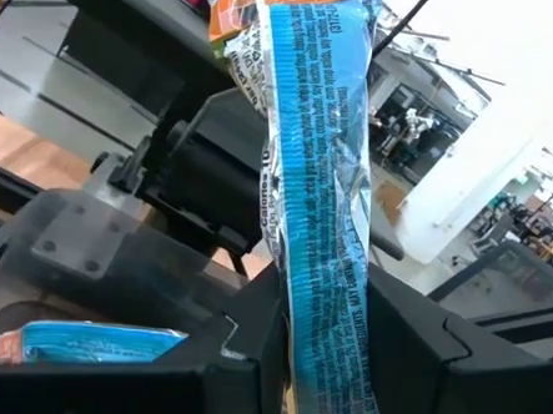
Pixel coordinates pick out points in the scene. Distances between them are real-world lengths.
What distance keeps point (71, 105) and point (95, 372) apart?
2699 mm

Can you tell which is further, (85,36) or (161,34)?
(85,36)

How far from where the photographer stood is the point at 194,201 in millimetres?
256

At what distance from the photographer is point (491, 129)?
3.738 meters

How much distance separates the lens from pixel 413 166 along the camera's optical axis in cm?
447.1

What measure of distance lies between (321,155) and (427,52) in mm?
4404

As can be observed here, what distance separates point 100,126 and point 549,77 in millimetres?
3644

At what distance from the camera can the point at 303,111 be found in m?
0.081

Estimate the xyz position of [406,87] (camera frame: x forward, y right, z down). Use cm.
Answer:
(419.6, 136.4, -124.9)

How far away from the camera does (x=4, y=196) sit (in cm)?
28.8

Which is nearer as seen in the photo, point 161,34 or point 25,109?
point 161,34

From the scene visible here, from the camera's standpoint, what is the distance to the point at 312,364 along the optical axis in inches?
3.33

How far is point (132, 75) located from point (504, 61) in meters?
3.322

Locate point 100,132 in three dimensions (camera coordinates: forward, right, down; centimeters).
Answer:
(233.6, -100.8, -42.6)

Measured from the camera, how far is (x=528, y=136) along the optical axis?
3497 mm

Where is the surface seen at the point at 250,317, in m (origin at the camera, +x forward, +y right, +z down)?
(0.072, -0.005, 0.020)

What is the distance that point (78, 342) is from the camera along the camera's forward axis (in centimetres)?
21.3

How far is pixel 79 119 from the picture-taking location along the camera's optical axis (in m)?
2.300

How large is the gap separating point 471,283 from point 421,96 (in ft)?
10.540

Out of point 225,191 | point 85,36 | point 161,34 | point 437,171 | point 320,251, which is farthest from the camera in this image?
point 437,171

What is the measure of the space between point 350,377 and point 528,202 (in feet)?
15.500

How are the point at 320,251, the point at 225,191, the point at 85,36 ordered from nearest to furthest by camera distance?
the point at 320,251, the point at 225,191, the point at 85,36

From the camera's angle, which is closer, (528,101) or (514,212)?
(528,101)
